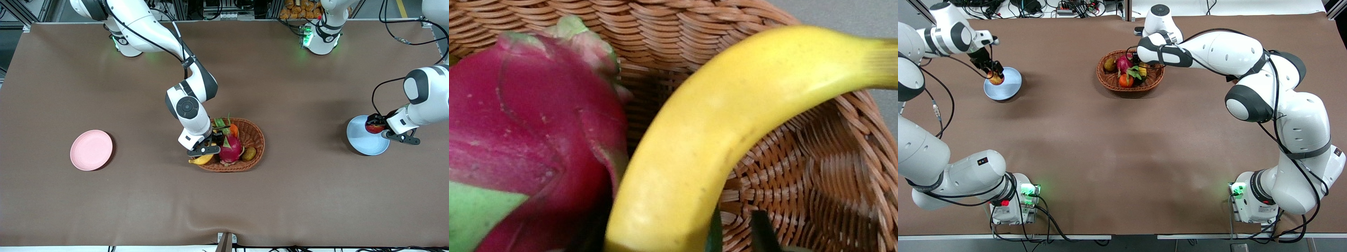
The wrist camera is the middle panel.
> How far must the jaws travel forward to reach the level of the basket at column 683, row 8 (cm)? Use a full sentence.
The basket at column 683, row 8 lies ahead of the gripper tips, along the gripper axis, by 1 centimetre.
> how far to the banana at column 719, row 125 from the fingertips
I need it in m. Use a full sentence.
The separation between the fingertips and the banana at column 719, row 125 measures 0.07 metres.
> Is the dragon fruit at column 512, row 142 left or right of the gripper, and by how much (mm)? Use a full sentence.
The left-right offset of the dragon fruit at column 512, row 142 with respect to the end effector is 61 millimetres to the left.
